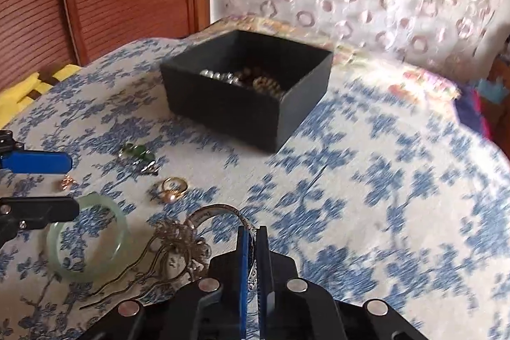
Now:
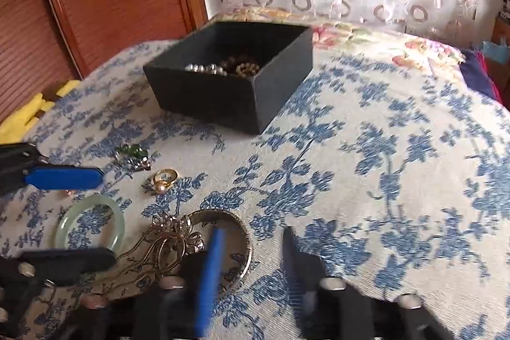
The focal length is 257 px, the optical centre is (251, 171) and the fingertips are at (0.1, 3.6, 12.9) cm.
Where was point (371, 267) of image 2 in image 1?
[376, 295]
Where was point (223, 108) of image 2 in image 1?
[239, 121]
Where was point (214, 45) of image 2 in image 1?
[232, 54]
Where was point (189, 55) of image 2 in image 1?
[208, 61]
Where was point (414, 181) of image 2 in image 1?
[417, 216]
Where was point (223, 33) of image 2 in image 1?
[242, 43]
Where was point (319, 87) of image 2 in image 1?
[332, 112]
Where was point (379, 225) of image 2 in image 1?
[384, 256]
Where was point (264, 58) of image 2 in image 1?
[279, 74]
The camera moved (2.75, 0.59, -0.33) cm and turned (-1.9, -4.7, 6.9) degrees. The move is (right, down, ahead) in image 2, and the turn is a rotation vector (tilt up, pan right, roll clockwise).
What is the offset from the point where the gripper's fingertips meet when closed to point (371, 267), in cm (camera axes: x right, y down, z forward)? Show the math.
Match in image 1: (376, 295)
Lens distortion: too large to triangulate
Depth ≈ 13.4 cm
Right of the camera ≈ 7.1 cm
Down from the camera ≈ 5.7 cm
Offset = (right, down, depth) - fingertips = (7.1, 5.7, 13.4) - (0.1, 3.6, 12.9) = (7.0, 2.1, 0.5) cm
Between the fingers? no
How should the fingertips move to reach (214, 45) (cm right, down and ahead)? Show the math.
Match in image 1: (232, 54)
Lens distortion: too large to triangulate
Depth ≈ 29.3 cm
Right of the camera ≈ -4.7 cm
Down from the camera ≈ -15.8 cm
Offset = (right, down, depth) - fingertips = (-4.7, -15.8, 29.3) - (0.1, 3.6, 12.9) = (-4.8, -19.4, 16.4) cm
Between the fingers? no
